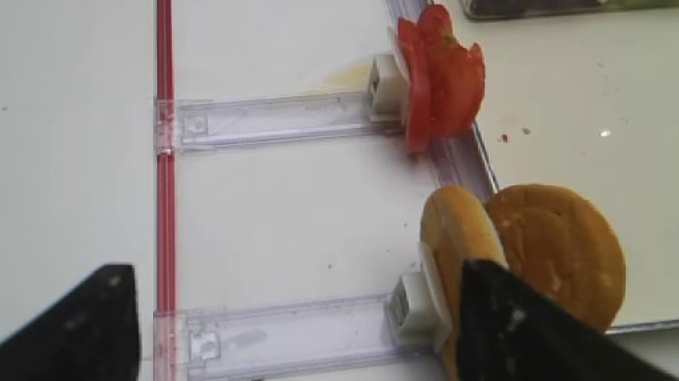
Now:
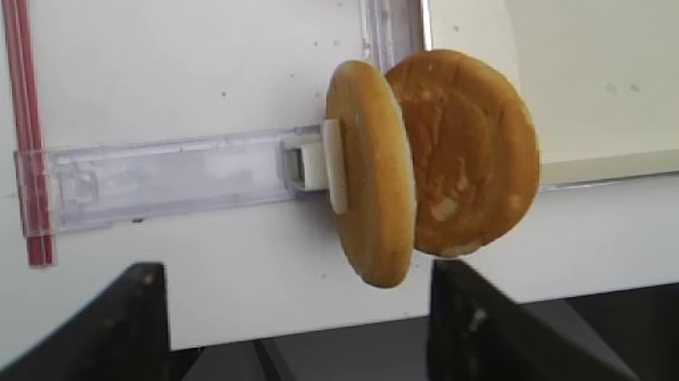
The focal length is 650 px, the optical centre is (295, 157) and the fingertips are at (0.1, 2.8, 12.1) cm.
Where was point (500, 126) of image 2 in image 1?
[573, 218]
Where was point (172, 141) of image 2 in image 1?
[286, 306]
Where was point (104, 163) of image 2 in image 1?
[227, 325]
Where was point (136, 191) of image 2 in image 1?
[254, 350]
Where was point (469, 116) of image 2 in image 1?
[545, 222]
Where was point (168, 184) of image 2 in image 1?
[283, 344]
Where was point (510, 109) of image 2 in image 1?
[577, 203]
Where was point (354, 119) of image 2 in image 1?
[442, 224]
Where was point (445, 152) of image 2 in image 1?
[533, 263]
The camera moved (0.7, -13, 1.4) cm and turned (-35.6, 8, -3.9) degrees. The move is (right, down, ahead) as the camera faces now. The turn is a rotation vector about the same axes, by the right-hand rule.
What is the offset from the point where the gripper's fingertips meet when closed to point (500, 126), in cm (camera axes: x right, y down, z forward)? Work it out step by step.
Same point in image 1: (573, 218)
Lens distortion: small
Without the rotation = (573, 218) rotated by (35.6, -8, 3.9) degrees = (508, -195)
Shift in y = -195 - 126 = -321 px
Pixels from centre = -195 - 157 = -352 px
Depth = (focal length * move down - pixels from centre * move ahead) / shift = (650 * (-13) - (-352) * 1.4) / (-321) = (-8450 - (-492.8)) / (-321) = -7957.2 / (-321) = 24.8 cm
Right of the camera = (x - centre x) * depth / focal length = (500 - 295) * 24.8 / 650 = 7.8 cm
Down from the camera = (y - centre y) * depth / focal length = (126 - 157) * 24.8 / 650 = -1.2 cm
Offset = (right, down, depth) - fingertips = (7.8, -1.2, 24.8) - (0.1, 2.8, 12.1) = (7.7, -4.0, 12.7) cm
Would closing now pinch that exact spot? no
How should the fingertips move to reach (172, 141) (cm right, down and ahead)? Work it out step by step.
Same point in image 1: (286, 306)
Lens distortion: small
Without the rotation = (286, 306) rotated by (35.6, -8, 3.9) degrees = (192, -120)
Shift in y = -120 - 141 = -261 px
Pixels from centre = -120 - 157 = -277 px
Depth = (focal length * move down - pixels from centre * move ahead) / shift = (650 * (-13) - (-277) * 1.4) / (-261) = (-8450 - (-387.8)) / (-261) = -8062.2 / (-261) = 30.9 cm
Right of the camera = (x - centre x) * depth / focal length = (172 - 295) * 30.9 / 650 = -5.8 cm
Down from the camera = (y - centre y) * depth / focal length = (141 - 157) * 30.9 / 650 = -0.8 cm
Offset = (right, down, depth) - fingertips = (-5.8, -0.8, 30.9) - (0.1, 2.8, 12.1) = (-5.9, -3.6, 18.8) cm
Would closing now pinch that exact spot? no
